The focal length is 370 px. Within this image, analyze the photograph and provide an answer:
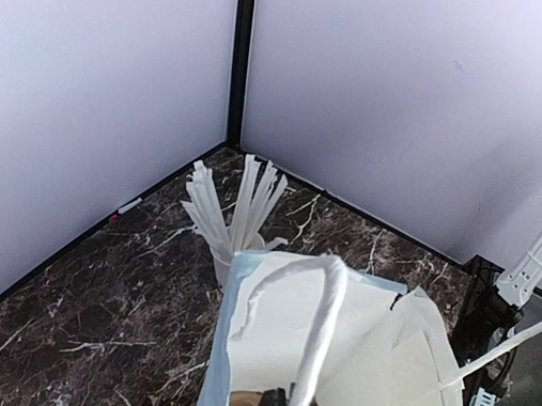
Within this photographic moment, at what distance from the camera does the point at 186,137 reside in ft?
2.927

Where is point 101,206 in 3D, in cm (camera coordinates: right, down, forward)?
(-37.0, 0.7, 74.1)

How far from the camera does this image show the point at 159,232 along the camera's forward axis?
731 mm

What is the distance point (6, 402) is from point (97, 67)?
590 millimetres

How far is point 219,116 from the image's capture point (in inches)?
38.19

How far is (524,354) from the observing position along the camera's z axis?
0.576m

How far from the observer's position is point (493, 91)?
0.590 m

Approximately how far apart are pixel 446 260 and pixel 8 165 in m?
0.902

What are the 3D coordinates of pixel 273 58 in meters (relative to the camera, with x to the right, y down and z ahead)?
(0.004, -0.356, 0.856)

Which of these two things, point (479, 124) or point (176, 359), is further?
point (479, 124)

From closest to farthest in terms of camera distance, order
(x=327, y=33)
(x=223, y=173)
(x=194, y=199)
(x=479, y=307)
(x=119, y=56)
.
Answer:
(x=194, y=199)
(x=479, y=307)
(x=119, y=56)
(x=327, y=33)
(x=223, y=173)

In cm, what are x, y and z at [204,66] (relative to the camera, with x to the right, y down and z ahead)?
(-15.8, -32.3, 82.1)

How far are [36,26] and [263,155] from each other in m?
0.699

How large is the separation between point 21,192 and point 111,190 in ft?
0.729

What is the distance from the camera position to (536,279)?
444 mm

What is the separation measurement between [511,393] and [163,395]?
0.613 meters

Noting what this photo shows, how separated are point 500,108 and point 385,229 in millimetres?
374

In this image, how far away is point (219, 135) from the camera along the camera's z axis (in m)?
1.007

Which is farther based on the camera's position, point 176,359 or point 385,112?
point 385,112

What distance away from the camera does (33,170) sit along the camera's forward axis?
55.7 cm

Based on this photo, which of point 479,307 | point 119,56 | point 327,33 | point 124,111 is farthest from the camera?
point 327,33

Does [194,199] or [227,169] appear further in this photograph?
[227,169]

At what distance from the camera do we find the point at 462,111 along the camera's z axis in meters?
0.650
